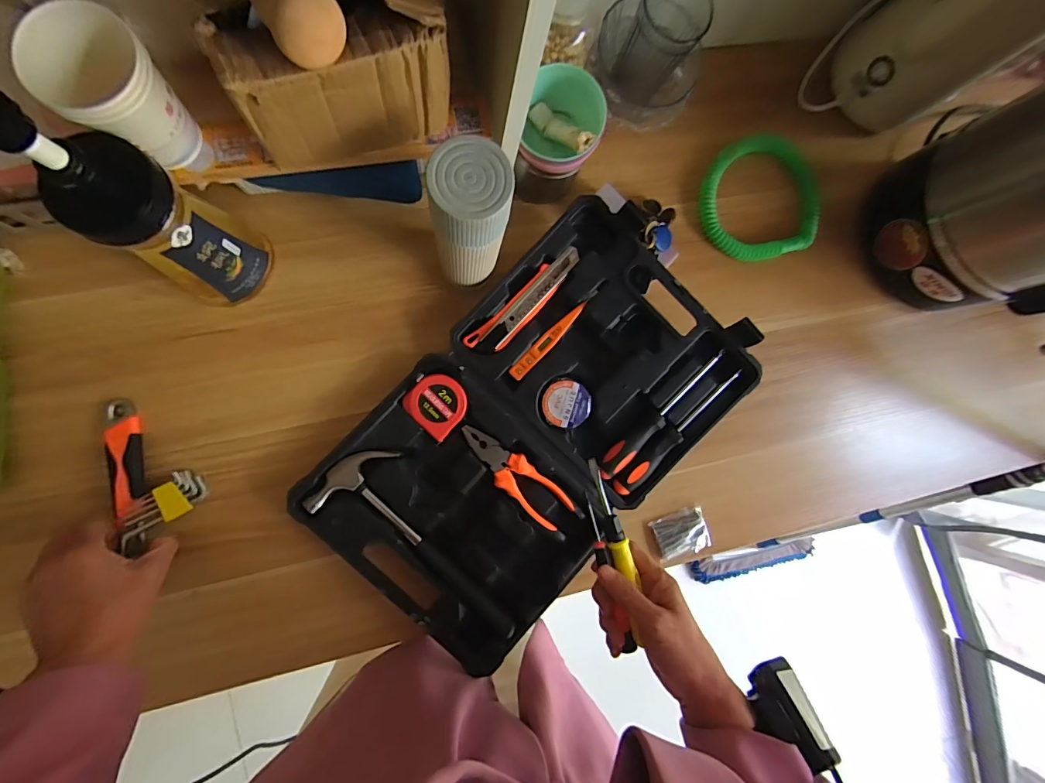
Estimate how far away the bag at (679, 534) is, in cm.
52.3
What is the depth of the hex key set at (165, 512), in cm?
42.9
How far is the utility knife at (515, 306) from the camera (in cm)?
46.7
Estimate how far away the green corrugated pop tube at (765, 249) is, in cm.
54.0
